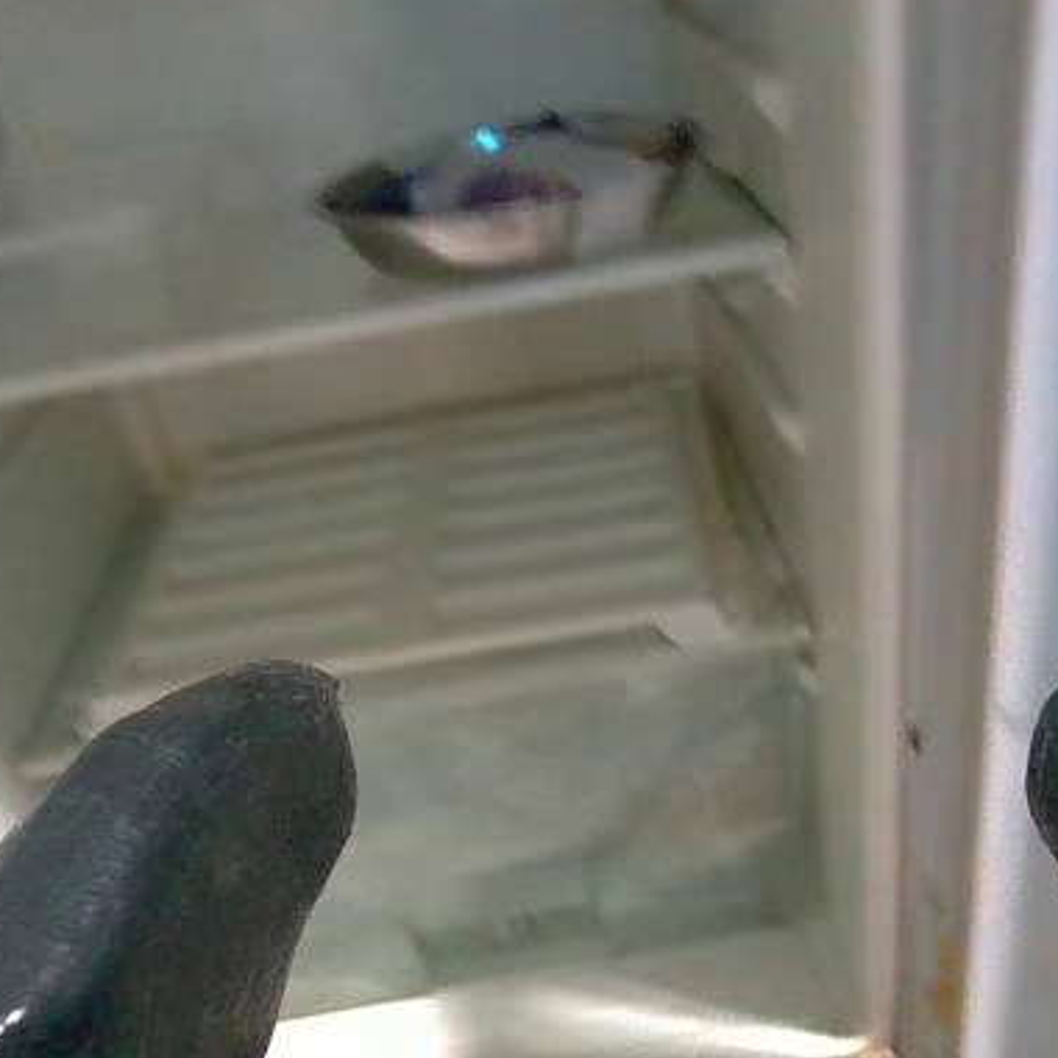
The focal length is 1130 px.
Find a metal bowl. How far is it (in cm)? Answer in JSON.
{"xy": [474, 199], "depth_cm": 43.1}
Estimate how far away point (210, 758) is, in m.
0.074
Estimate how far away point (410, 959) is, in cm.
64.7
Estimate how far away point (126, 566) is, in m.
0.628
